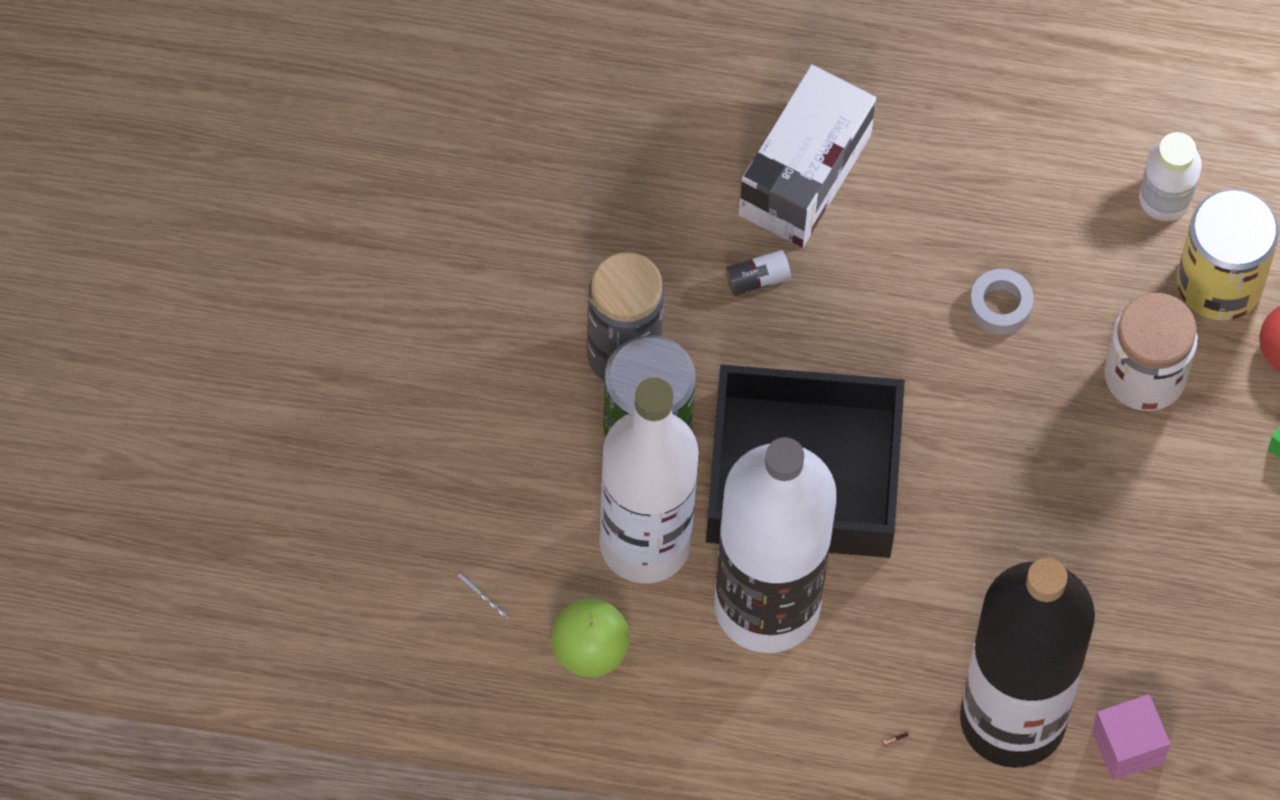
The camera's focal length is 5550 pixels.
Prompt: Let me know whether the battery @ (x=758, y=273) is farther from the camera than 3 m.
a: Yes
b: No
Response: a: Yes

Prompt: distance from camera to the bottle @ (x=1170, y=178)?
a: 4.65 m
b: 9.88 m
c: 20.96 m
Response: a: 4.65 m

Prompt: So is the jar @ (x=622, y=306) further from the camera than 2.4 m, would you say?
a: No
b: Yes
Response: b: Yes

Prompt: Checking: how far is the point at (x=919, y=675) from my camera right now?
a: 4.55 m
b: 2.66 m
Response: a: 4.55 m

